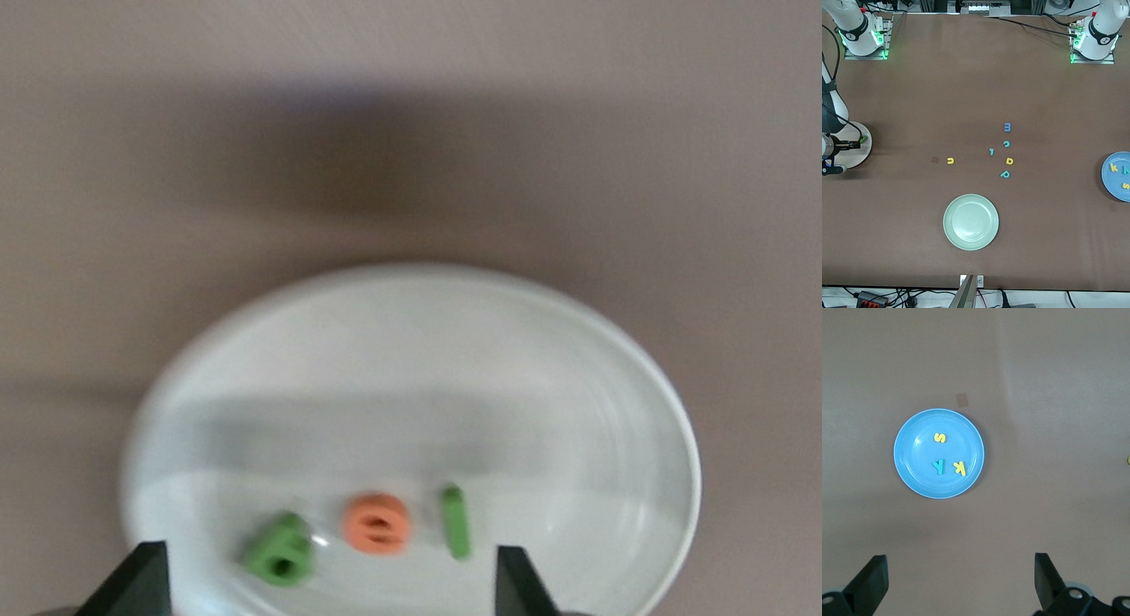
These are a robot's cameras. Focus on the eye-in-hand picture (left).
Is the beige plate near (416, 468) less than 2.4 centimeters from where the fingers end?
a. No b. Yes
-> a
